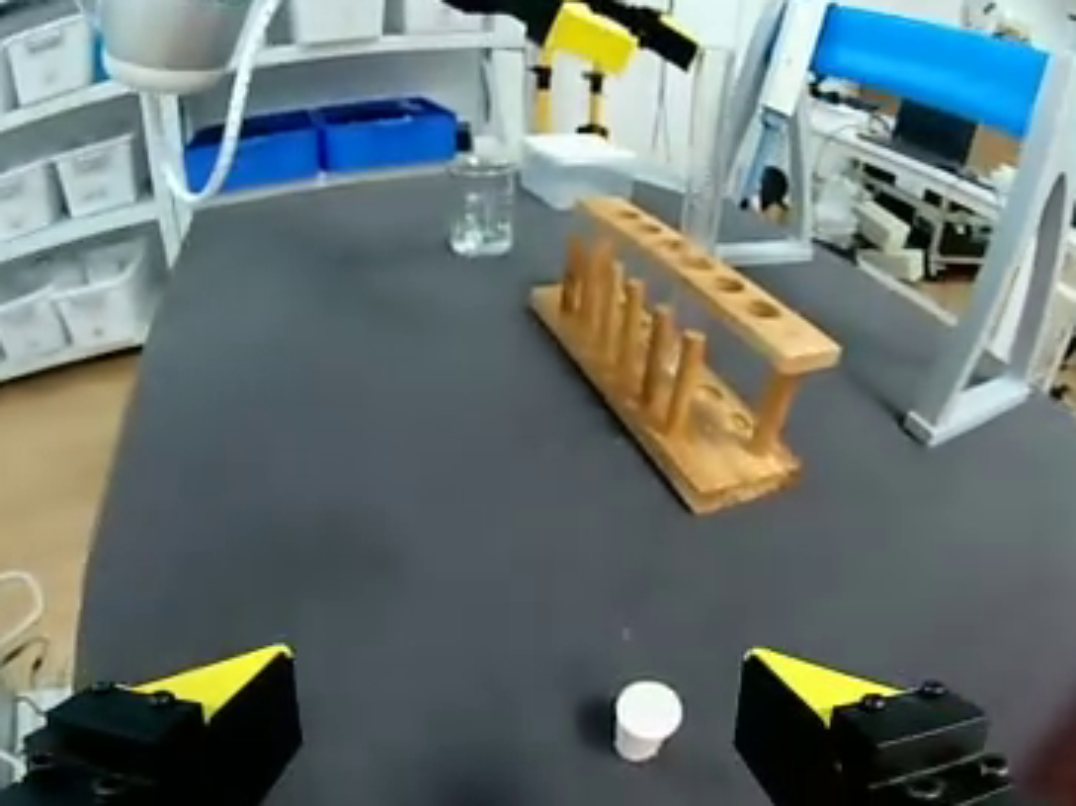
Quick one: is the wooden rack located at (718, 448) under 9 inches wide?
Yes.
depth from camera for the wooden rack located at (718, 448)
Roughly 31.5 centimeters from the viewpoint.
